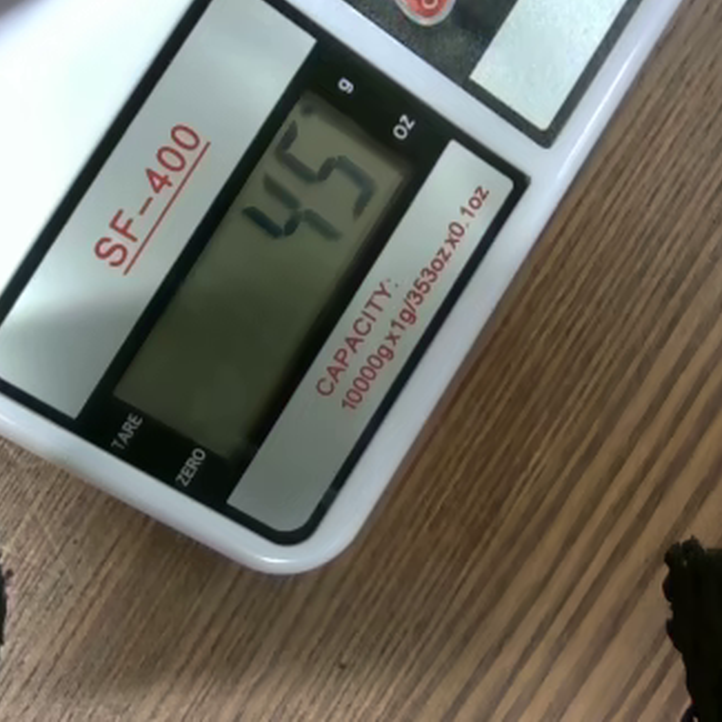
Should someone behind the camera, looking the same way, grab the display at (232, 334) with their left or right hand if they want to reach across their body?
Answer: right
Would panning the wrist camera slightly right bring the display nearer the image centre?
Answer: no
